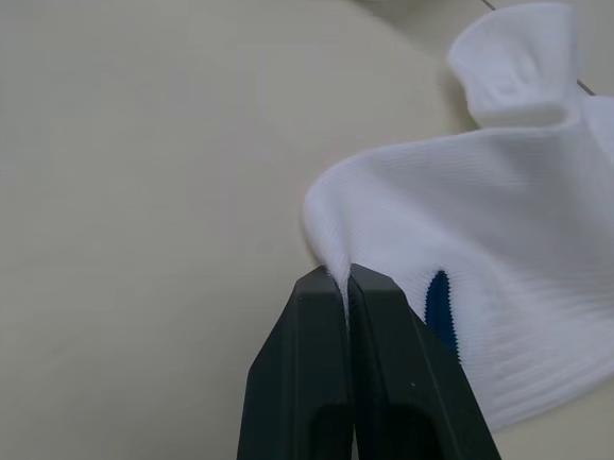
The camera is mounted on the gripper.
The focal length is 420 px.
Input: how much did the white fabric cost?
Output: can't tell what it cost from the photo.
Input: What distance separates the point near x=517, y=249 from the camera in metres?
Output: 0.112
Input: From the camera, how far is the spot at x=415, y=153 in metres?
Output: 0.117
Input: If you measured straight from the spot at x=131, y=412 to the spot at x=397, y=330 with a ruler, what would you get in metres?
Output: 0.054
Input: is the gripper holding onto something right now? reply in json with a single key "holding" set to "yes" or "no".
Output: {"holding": "yes"}
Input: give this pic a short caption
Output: dark gripper pinching white fabric
